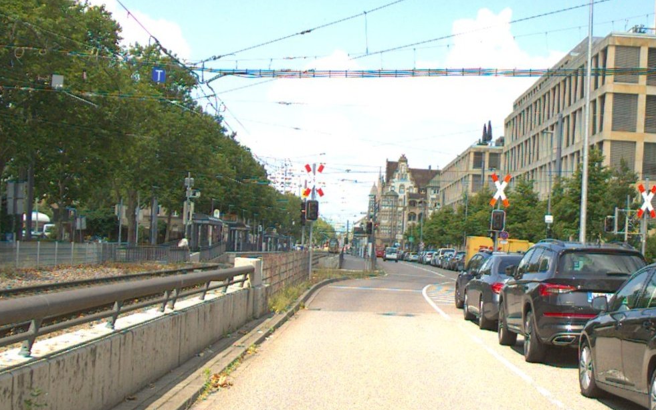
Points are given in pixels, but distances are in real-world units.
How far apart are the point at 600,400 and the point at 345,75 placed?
23.1m

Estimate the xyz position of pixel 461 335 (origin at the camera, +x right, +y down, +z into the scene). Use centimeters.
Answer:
(235, 220, 1890)

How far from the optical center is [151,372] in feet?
34.3

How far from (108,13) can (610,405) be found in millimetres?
60454

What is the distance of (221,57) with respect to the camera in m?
29.9

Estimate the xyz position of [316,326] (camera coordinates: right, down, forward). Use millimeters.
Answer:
(-210, 2189, 20351)

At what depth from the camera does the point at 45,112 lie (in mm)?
66765

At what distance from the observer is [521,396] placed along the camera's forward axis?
11.1 metres

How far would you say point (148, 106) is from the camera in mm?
66070

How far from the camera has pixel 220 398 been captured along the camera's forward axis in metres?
10.4

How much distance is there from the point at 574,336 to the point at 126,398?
6.90 meters

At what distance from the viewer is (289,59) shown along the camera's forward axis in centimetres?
3308

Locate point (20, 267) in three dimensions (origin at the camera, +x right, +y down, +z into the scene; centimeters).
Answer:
(-1067, 208, 3802)

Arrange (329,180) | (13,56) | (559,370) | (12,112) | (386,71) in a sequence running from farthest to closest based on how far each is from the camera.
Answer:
(12,112) > (13,56) > (329,180) > (386,71) > (559,370)

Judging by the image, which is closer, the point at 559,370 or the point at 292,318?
the point at 559,370

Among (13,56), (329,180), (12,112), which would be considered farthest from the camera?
(12,112)

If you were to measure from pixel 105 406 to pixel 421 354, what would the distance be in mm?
7360

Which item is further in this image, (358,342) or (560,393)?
(358,342)

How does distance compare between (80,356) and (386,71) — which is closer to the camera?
(80,356)

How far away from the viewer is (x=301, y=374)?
12540 millimetres

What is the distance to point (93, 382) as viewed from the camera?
321 inches

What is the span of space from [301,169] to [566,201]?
995 inches

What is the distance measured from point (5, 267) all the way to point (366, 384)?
27.3 m
